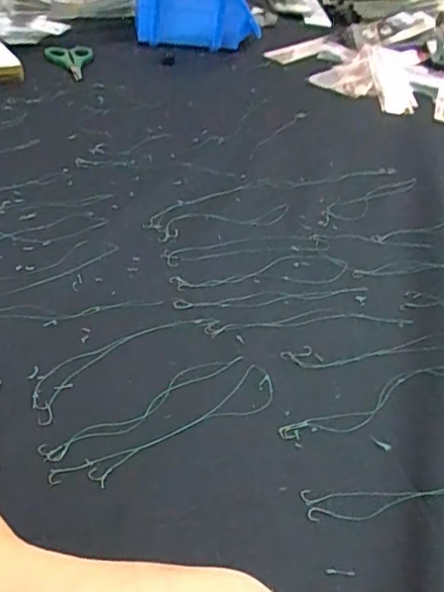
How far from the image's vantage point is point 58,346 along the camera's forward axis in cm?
36.0

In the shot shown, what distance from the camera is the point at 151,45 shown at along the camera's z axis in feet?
2.674

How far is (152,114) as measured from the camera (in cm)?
65.7

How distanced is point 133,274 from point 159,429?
150 mm

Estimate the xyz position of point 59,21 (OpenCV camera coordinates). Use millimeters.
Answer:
(-225, -372, 800)

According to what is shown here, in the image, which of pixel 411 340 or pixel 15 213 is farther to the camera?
pixel 15 213

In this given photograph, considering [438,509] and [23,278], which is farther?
[23,278]

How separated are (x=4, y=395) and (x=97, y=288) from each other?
118mm

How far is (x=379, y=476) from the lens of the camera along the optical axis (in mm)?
326

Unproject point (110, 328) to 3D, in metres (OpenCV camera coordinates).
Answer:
(-0.077, 0.023, 0.384)

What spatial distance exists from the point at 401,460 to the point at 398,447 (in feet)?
0.033

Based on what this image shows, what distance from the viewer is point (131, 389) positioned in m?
0.342

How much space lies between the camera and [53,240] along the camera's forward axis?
451mm

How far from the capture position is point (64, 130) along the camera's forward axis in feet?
1.909

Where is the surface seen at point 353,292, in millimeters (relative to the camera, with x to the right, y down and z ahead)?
(103, -1, 464)

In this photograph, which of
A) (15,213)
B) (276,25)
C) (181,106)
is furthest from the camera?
(276,25)

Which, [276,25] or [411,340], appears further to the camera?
[276,25]

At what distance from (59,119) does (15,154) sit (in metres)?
0.080

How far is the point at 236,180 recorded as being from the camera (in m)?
0.575

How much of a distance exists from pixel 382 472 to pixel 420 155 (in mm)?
446

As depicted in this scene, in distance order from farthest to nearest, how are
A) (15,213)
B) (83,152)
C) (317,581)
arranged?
(83,152), (15,213), (317,581)

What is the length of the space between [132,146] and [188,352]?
28.9cm

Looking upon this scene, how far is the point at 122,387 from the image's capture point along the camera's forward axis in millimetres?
342
